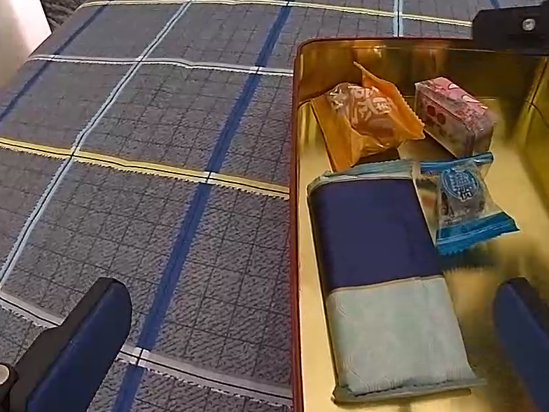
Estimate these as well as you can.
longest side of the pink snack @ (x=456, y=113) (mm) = 55
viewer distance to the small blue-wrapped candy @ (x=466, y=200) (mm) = 208
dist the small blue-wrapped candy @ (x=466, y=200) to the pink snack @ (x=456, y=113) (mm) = 54
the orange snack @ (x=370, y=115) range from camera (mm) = 236
